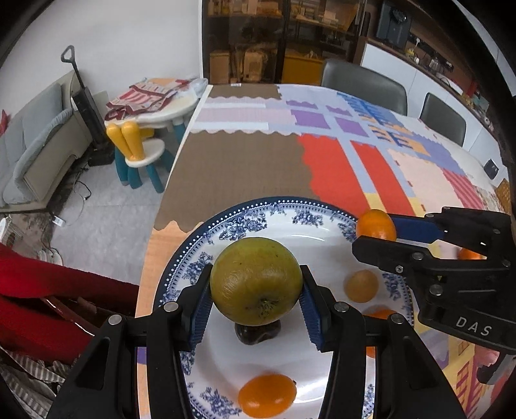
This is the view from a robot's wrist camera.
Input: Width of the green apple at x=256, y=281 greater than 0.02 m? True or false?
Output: true
